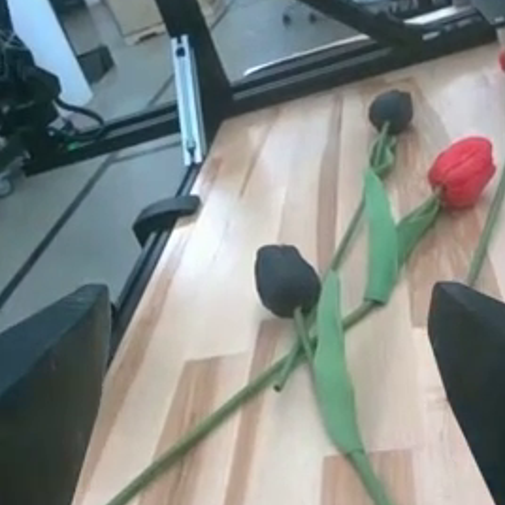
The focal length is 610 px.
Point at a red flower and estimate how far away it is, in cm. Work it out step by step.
Location: (464, 166)
Endpoints: (441, 195), (491, 145)
Size in the image = sqrt((491 - 441)^2 + (195 - 145)^2) = 71 px
Real size ≈ 4.4 cm
Depth = focal length * real size / size in the image = 610 * 4.4 / 71 = 37.8 cm
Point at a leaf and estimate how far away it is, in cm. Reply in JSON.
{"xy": [381, 223], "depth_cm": 37.3}
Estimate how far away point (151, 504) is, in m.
0.280
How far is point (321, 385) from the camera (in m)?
0.297
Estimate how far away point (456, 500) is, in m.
0.230
